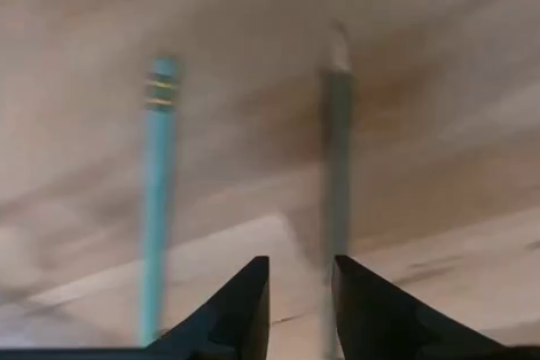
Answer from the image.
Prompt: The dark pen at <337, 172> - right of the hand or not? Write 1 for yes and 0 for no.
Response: 1

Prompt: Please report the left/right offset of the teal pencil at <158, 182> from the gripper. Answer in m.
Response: Something like 0.062 m left.

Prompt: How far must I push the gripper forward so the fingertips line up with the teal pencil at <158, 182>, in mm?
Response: It's 70 mm.

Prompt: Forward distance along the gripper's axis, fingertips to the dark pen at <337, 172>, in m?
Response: About 0.055 m.

